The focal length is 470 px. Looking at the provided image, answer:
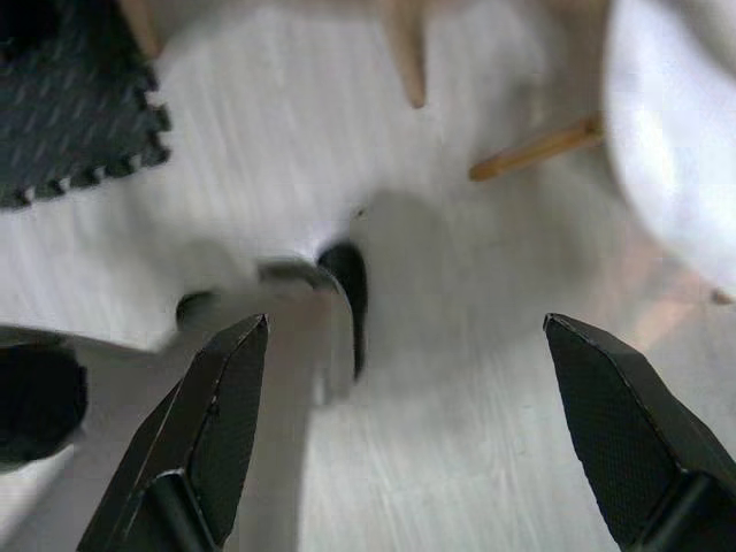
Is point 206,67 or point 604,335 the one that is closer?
point 604,335

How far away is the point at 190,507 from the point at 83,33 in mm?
730

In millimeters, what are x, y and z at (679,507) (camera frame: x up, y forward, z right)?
(-34, 68, 45)

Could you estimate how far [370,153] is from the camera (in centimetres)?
63.4

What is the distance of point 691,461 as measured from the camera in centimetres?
6.6

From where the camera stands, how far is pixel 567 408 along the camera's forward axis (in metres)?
0.101

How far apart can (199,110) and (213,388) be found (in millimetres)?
637

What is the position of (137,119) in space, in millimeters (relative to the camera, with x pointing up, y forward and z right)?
(205, 625, -312)

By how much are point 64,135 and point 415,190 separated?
47.3 cm

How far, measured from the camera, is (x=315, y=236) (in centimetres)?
64.9

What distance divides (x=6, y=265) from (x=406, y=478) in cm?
66.0

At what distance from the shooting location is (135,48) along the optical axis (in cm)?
61.8

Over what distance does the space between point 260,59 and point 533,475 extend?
2.304 ft

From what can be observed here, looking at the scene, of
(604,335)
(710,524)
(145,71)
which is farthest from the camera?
(145,71)

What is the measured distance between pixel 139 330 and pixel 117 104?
12.36 inches

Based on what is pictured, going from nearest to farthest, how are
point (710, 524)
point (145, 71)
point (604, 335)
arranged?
point (710, 524) < point (604, 335) < point (145, 71)

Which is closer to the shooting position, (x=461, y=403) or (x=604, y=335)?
(x=604, y=335)

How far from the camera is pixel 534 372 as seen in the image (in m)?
0.663

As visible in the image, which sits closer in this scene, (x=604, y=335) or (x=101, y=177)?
(x=604, y=335)

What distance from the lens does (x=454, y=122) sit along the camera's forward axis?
2.051ft

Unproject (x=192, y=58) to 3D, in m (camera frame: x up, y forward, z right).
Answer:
(0.288, 0.628, -0.238)

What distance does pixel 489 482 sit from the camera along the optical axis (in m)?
0.683

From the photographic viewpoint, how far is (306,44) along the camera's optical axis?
624mm
